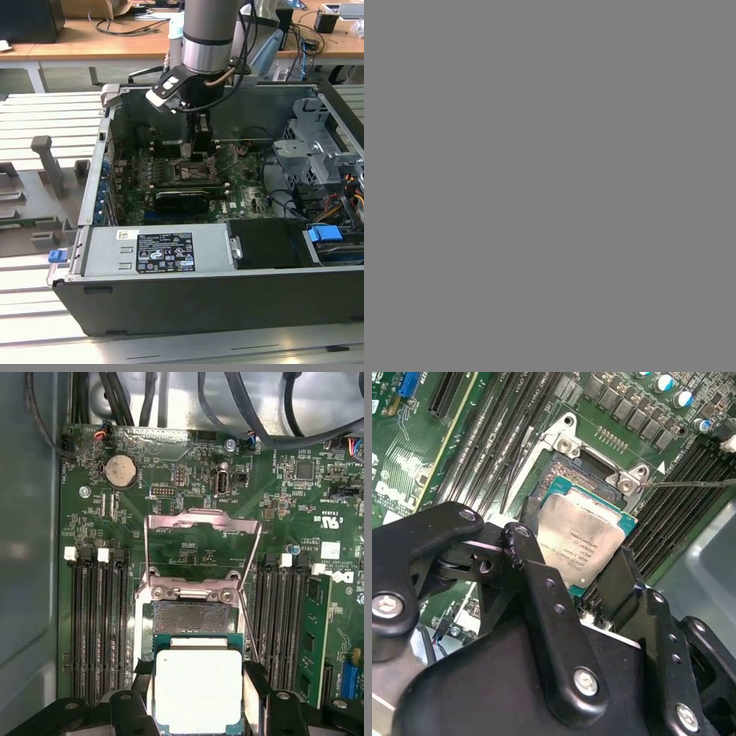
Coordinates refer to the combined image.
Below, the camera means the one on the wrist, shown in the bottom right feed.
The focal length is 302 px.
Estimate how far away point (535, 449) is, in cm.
18.5
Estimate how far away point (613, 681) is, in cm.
7.7
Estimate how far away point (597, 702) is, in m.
0.060
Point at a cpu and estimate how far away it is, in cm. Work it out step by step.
Position in the image: (587, 541)
Endpoints: (538, 512), (609, 560)
Apparent span = √((609 − 538)² + (560 − 512)²) = 86 px
Actual span ≈ 4.4 cm
Depth = focal length × actual span / apparent span = 302 × 4.4 / 86 = 15.5 cm
